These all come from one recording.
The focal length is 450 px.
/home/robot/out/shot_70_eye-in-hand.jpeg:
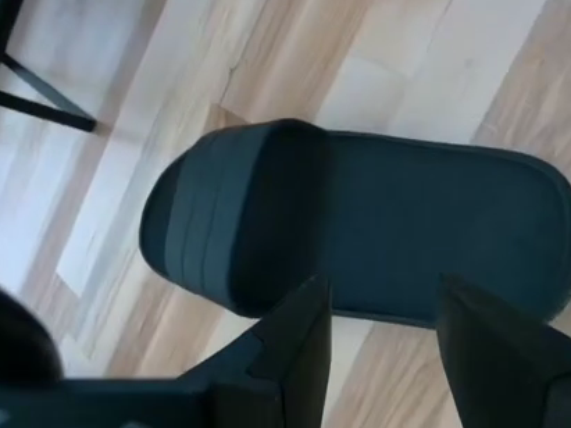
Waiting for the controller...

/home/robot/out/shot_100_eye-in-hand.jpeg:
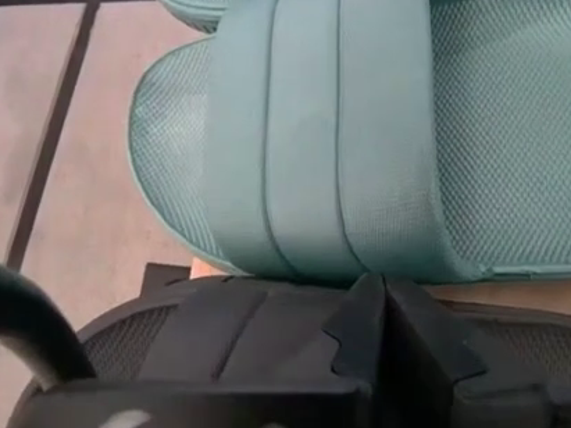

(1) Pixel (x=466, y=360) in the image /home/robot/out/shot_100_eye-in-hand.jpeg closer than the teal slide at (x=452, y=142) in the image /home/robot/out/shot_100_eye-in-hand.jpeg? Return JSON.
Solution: {"answer": true}
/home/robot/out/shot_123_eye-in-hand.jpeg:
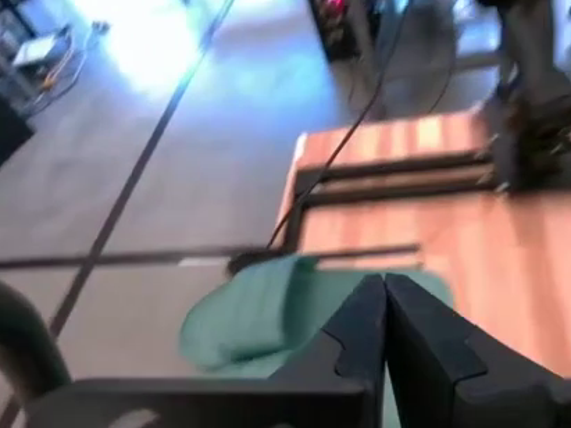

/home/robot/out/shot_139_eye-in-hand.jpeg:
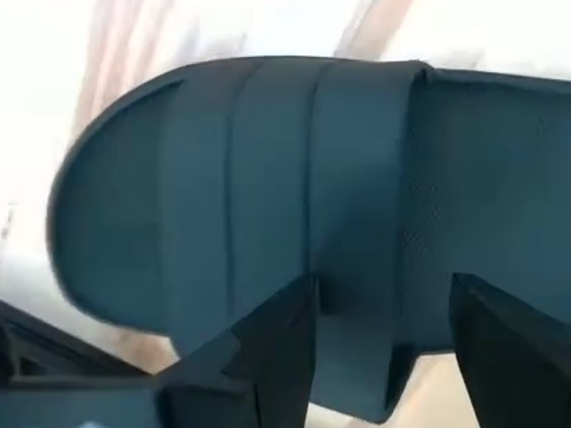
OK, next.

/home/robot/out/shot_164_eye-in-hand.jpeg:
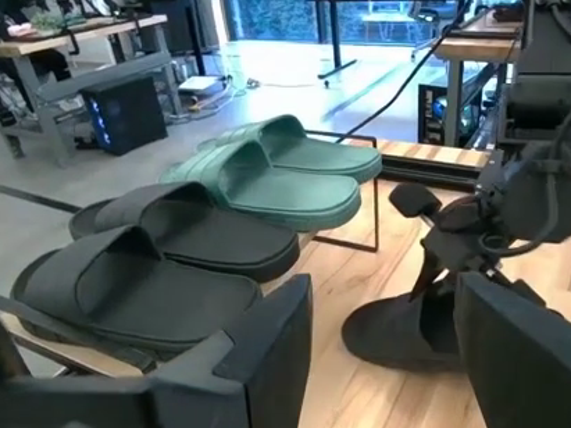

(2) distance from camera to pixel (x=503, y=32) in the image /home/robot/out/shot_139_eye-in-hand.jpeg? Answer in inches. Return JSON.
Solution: {"answer_in": 5.3}
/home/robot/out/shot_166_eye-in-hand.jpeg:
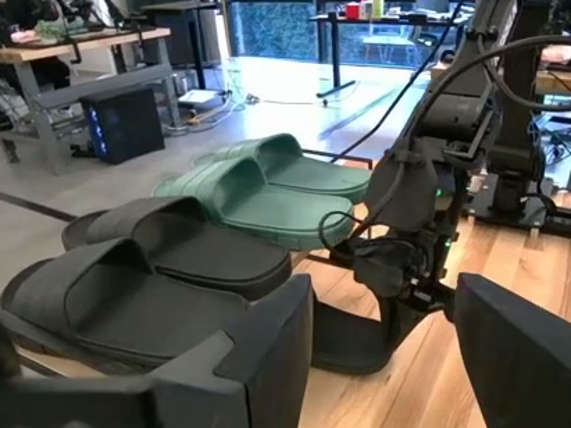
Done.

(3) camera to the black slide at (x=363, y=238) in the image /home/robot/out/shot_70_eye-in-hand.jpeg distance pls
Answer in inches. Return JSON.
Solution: {"answer_in": 7.7}
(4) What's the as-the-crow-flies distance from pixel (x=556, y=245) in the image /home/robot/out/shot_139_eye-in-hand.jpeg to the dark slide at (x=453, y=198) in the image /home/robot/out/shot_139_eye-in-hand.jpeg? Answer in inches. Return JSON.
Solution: {"answer_in": 1.3}
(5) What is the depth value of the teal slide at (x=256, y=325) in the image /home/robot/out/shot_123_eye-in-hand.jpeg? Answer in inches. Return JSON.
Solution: {"answer_in": 14.9}
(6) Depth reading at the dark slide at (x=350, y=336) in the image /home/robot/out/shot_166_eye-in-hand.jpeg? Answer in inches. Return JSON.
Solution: {"answer_in": 21.2}
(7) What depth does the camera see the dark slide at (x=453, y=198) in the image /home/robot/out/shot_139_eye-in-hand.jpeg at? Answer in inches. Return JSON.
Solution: {"answer_in": 4.8}
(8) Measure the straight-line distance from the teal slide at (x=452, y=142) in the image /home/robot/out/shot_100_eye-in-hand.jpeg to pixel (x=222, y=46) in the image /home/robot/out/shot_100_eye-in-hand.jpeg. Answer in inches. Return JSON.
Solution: {"answer_in": 2.9}
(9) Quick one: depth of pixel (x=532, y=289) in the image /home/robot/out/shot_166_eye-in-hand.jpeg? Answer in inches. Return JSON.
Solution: {"answer_in": 23.6}
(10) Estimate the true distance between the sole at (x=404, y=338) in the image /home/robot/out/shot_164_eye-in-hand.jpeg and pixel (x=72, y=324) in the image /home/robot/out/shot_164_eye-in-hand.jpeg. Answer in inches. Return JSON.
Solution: {"answer_in": 12.0}
